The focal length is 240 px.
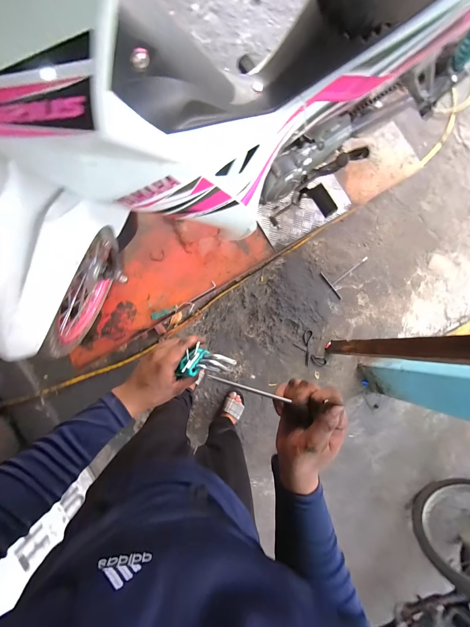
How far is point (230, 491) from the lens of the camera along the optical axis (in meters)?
0.512

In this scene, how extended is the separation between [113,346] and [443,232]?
2.017 metres

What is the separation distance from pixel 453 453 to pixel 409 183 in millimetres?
1592

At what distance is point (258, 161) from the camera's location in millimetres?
581

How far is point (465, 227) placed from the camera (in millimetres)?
1506

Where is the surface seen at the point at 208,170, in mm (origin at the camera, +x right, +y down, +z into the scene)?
(-55, -292, 495)

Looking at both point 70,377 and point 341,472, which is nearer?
point 70,377

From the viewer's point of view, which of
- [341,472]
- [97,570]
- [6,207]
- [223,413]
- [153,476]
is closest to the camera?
[97,570]

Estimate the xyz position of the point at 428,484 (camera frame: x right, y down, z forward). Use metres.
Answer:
(1.079, 0.953, 1.348)

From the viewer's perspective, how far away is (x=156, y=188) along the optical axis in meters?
0.329

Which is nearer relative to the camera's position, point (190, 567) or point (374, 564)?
point (190, 567)

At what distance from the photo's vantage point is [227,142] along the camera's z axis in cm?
49.9

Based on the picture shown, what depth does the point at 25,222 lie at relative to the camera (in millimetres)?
346

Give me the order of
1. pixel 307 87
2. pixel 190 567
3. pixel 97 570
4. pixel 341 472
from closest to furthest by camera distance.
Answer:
1. pixel 97 570
2. pixel 190 567
3. pixel 307 87
4. pixel 341 472

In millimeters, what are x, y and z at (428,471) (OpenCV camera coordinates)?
(1088, 891, 1362)

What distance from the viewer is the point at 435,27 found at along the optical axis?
44.3 cm

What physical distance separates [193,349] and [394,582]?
1772mm

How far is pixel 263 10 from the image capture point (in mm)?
1593

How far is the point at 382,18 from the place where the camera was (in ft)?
1.403

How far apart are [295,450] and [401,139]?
1423 mm

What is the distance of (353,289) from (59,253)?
1.414 m

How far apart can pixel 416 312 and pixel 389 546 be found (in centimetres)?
126.3

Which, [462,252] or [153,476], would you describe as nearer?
[153,476]
